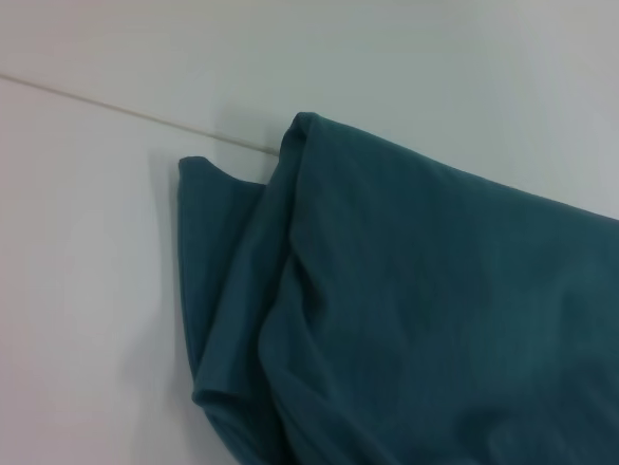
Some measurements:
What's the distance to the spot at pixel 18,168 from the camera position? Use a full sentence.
From where the picture was taken, the spot at pixel 18,168 is about 25.5 centimetres away.
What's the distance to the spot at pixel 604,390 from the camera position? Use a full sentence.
From where the picture was taken, the spot at pixel 604,390 is about 34.3 centimetres away.
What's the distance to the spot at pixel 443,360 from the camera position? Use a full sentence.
From where the picture was taken, the spot at pixel 443,360 is about 29.0 centimetres away.
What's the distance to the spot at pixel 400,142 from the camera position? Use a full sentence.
From where the picture was taken, the spot at pixel 400,142 is about 38.9 centimetres away.
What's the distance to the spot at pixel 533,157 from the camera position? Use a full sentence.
From where the picture was taken, the spot at pixel 533,157 is about 45.1 centimetres away.
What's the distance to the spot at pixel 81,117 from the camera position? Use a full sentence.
From where the picture was taken, the spot at pixel 81,117 is about 28.4 centimetres away.
